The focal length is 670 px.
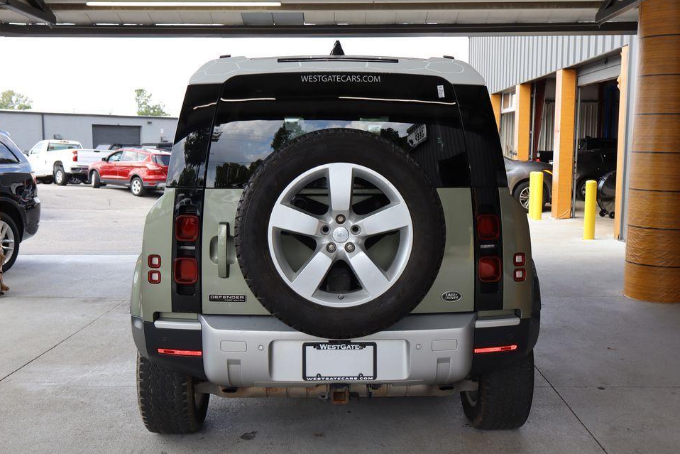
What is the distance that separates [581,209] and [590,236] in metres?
5.18

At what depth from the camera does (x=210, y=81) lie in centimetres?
305

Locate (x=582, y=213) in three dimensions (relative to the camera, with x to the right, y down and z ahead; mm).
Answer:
(5714, -318, 15780)

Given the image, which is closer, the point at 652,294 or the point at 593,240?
the point at 652,294

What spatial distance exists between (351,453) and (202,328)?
3.35 ft

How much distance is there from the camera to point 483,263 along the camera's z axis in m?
3.04

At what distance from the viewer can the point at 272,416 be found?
3871mm

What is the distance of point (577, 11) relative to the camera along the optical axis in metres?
8.42

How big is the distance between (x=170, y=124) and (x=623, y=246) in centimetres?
4181

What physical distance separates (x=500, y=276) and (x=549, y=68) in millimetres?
14012

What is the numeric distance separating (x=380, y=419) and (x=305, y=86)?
1931 millimetres

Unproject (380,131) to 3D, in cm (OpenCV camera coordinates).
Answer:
(18, -43, 304)

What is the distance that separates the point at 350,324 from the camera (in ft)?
9.10

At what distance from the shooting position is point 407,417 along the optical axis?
3.84 meters

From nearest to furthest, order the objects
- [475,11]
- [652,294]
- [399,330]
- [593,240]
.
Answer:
[399,330]
[652,294]
[475,11]
[593,240]

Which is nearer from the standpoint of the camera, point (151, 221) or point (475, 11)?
point (151, 221)

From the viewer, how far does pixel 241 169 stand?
2998mm

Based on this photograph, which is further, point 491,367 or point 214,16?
point 214,16

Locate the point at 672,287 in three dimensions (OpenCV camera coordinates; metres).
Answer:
(3.33, 0.60, 6.69)

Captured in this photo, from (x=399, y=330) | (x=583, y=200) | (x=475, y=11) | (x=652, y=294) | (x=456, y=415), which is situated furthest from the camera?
(x=583, y=200)

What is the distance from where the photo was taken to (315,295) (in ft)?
9.10

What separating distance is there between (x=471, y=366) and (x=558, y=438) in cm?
88

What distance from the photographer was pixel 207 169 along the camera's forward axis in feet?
9.84
